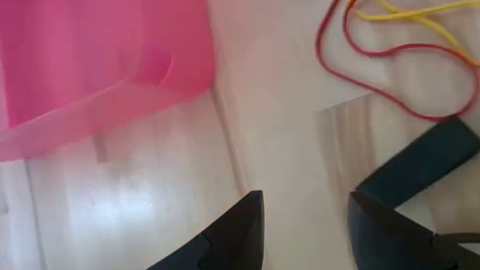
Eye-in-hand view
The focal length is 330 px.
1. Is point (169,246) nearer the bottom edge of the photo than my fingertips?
yes
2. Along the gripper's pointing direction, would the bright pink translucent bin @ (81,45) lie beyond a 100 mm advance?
yes
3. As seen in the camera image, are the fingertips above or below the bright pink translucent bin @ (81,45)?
below
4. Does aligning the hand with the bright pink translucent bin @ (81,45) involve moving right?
no
